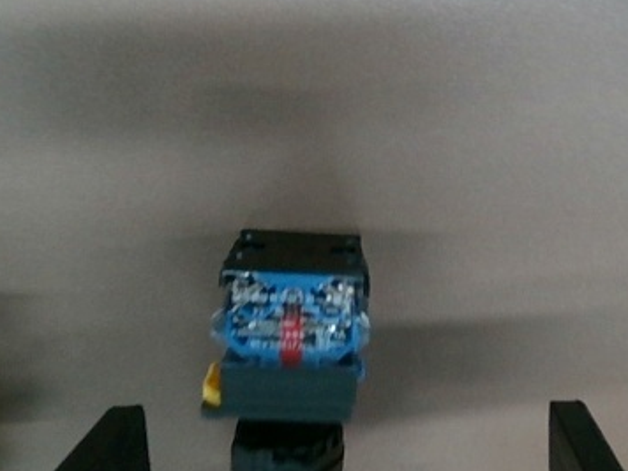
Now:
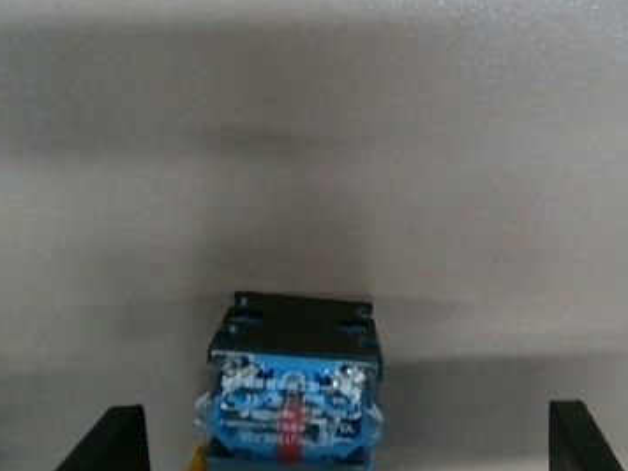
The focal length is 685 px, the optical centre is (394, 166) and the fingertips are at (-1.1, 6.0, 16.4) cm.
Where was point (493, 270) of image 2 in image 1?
[473, 209]
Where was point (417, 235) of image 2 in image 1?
[401, 177]
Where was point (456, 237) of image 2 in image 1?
[433, 176]
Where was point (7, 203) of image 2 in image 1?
[41, 161]
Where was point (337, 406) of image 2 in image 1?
[331, 316]
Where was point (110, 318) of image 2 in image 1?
[135, 256]
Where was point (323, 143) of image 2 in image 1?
[313, 96]
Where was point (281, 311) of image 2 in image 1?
[281, 241]
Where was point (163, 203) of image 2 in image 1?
[175, 156]
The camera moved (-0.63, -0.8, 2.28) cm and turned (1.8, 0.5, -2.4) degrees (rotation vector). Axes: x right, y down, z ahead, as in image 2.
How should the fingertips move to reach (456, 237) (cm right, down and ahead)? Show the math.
Same point in image 1: (433, 176)
Lens distortion: small
Without the rotation = (433, 176) rotated by (-1.8, -0.5, 2.4) degrees = (426, 199)
Disparity in y = 199 - 237 = -38 px
Pixels from centre = 199 - 166 = 33 px
Depth = (focal length * move down - pixels from centre * move ahead) / disparity = (685 * (-0.8) - 33 * 2.28) / (-38) = (-548 - 75.24) / (-38) = -623.24 / (-38) = 16.4 cm
Right of the camera = (x - centre x) * depth / focal length = (456 - 394) * 16.4 / 685 = 1.5 cm
Down from the camera = (y - centre y) * depth / focal length = (237 - 166) * 16.4 / 685 = 1.7 cm
Offset = (right, down, depth) - fingertips = (1.5, 1.7, 16.4) - (-1.1, 6.0, 16.4) = (2.6, -4.3, 0.0) cm
Between the fingers? no
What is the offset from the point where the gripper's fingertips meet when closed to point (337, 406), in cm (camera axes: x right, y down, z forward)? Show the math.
Same point in image 1: (331, 316)
Lens distortion: small
Without the rotation = (331, 316) rotated by (-1.8, -0.5, 2.4) degrees = (318, 336)
Disparity in y = 336 - 406 = -70 px
Pixels from centre = 336 - 166 = 170 px
Depth = (focal length * move down - pixels from centre * move ahead) / disparity = (685 * (-0.8) - 170 * 2.28) / (-70) = (-548 - 387.6) / (-70) = -935.6 / (-70) = 13.4 cm
Right of the camera = (x - centre x) * depth / focal length = (337 - 394) * 13.4 / 685 = -1.1 cm
Down from the camera = (y - centre y) * depth / focal length = (406 - 166) * 13.4 / 685 = 4.7 cm
Offset = (right, down, depth) - fingertips = (-1.1, 4.7, 13.4) - (-1.1, 6.0, 16.4) = (0.0, -1.3, -3.0) cm
Between the fingers? maybe
